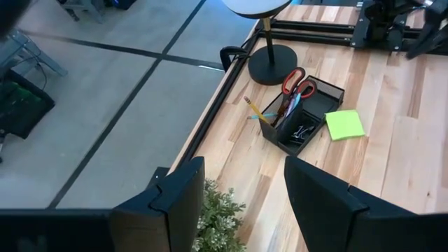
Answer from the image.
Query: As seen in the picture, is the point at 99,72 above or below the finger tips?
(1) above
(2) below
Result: (1) above
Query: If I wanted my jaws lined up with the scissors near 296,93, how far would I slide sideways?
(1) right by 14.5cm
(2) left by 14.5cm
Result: (1) right by 14.5cm
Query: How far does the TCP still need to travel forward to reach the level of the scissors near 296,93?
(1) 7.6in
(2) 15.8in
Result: (2) 15.8in
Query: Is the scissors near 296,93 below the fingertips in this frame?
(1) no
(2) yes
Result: (1) no
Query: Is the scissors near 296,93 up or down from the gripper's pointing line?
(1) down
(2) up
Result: (1) down
